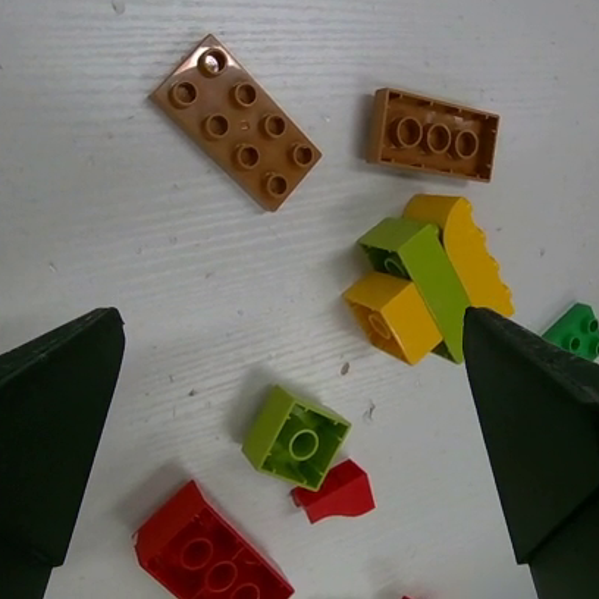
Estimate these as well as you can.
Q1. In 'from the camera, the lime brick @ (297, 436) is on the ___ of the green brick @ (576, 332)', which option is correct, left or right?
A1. Left

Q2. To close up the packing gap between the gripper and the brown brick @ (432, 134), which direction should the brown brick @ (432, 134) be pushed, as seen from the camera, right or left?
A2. Left

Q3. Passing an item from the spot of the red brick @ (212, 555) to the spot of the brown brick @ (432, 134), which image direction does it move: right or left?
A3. Right

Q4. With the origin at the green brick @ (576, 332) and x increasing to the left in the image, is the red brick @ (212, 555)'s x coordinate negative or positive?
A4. Positive

